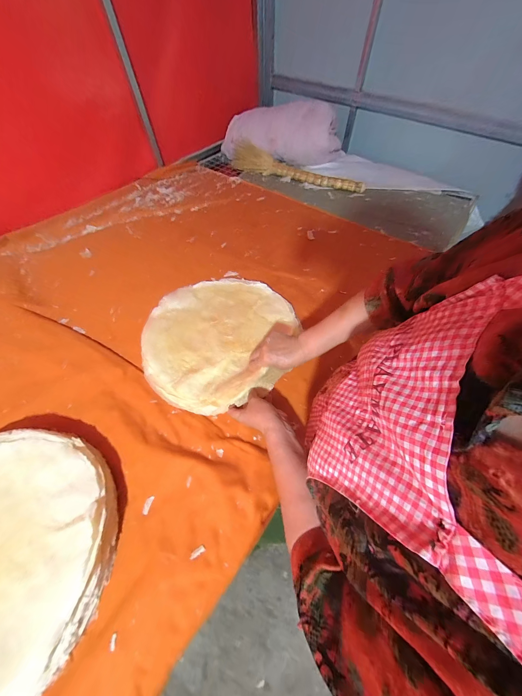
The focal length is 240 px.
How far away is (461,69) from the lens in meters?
0.771

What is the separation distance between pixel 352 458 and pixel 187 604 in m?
0.362

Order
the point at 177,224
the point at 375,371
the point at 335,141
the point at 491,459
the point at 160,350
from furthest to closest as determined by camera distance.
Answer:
the point at 335,141
the point at 177,224
the point at 160,350
the point at 375,371
the point at 491,459

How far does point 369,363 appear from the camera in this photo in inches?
11.18

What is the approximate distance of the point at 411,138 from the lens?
3.521 feet

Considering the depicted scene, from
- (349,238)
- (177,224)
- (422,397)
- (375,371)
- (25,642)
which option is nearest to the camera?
(422,397)

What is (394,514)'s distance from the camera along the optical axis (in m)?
0.187

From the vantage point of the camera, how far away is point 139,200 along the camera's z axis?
1.039 meters

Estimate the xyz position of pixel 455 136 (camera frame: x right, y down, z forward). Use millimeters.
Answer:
(765, -831, 954)

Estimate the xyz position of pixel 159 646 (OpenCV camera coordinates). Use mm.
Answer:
(-142, 417, 338)

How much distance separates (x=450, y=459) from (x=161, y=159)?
147.9 cm

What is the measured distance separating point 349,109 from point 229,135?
55.6 cm

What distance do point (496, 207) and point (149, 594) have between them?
1.675m

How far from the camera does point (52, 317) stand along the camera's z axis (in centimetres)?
68.1

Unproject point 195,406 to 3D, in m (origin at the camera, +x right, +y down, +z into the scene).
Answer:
(-0.140, 0.126, 0.521)

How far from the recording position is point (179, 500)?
0.431 metres

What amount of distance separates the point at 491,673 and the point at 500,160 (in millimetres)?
1416

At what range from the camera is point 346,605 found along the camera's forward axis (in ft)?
0.754

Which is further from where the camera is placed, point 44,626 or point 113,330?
point 113,330

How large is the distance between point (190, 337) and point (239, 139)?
107.2 centimetres

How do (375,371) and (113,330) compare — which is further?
(113,330)

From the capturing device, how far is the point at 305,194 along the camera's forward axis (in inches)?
41.25

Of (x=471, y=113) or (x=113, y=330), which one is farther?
(x=471, y=113)
